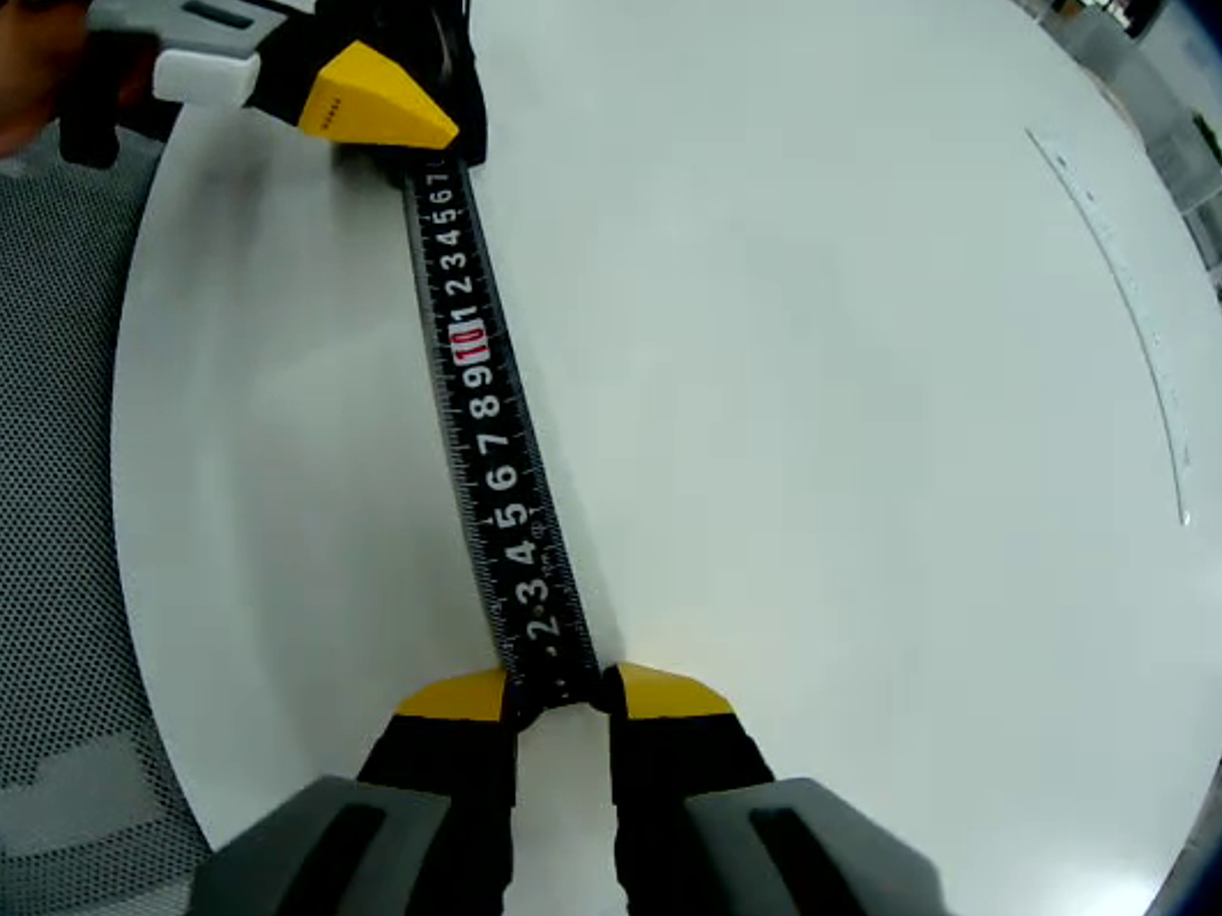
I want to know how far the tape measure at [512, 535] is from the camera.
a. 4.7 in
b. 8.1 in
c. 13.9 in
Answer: a
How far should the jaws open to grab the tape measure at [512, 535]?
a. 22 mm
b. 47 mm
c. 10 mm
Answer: a
